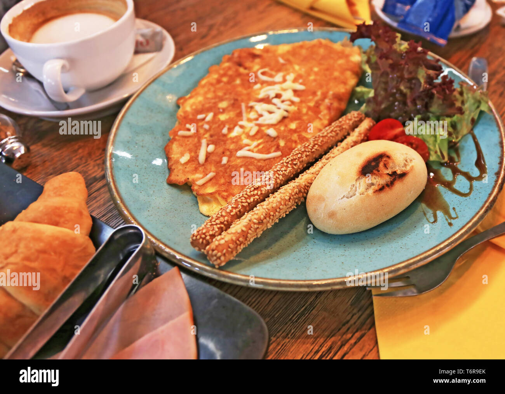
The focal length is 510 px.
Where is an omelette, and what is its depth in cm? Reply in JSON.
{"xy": [257, 114], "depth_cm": 41.8}
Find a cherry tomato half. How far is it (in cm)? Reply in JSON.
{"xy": [387, 130], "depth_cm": 39.5}
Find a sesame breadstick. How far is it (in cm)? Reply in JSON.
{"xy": [274, 179], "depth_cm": 36.1}
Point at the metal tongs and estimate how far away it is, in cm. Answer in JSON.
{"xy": [93, 278], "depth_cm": 28.0}
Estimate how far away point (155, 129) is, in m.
0.419
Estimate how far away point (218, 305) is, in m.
0.290
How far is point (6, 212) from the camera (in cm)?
33.5
